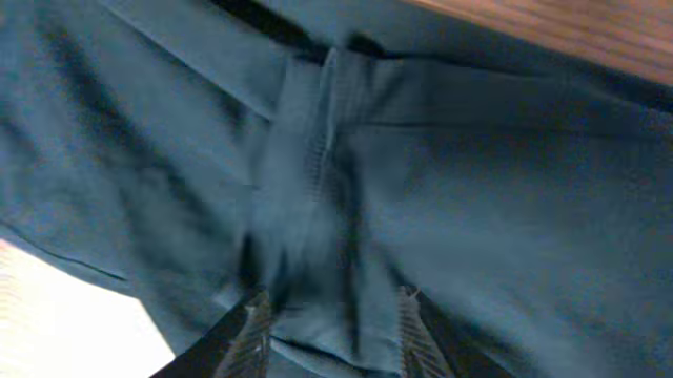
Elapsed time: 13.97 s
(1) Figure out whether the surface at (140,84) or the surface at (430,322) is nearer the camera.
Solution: the surface at (430,322)
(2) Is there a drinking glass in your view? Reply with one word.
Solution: No
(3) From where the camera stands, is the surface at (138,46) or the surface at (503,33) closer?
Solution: the surface at (503,33)
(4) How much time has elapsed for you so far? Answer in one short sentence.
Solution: The elapsed time is 13.97 s.
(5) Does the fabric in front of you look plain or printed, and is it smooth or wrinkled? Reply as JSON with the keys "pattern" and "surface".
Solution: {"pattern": "plain", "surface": "wrinkled"}
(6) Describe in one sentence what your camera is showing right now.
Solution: A dark bluish piece of fabric, folded and wrinkled, fills most of the view, with two dark gripper fingertips at the bottom edge and a brown surface in the top right corner.
